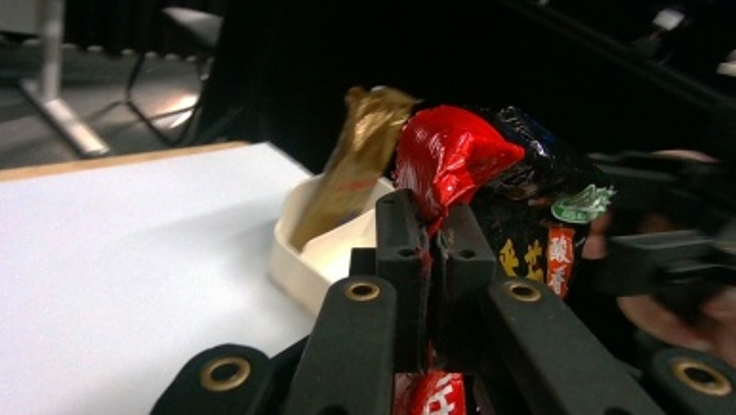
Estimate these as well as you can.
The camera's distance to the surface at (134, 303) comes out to 0.308 meters.
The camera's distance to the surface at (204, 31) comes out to 1.528 meters.
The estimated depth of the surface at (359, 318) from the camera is 0.066 meters.
